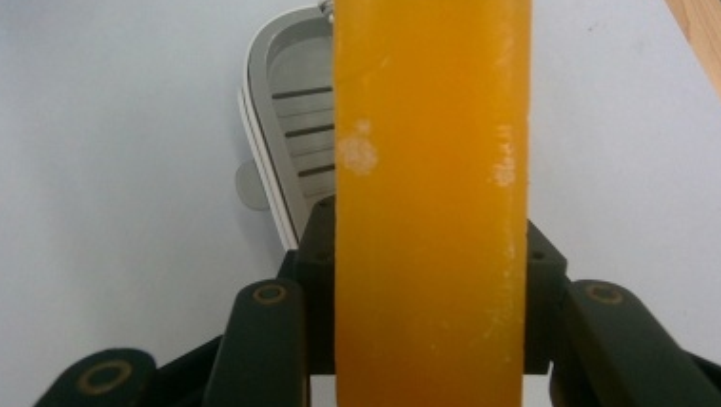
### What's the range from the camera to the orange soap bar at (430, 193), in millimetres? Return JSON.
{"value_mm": 67}

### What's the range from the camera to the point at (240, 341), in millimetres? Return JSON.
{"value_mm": 64}

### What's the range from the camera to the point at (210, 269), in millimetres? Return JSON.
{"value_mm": 187}

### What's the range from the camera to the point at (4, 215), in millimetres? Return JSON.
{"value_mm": 185}

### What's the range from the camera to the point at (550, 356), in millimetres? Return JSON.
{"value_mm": 78}

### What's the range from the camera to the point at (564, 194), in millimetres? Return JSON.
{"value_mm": 207}

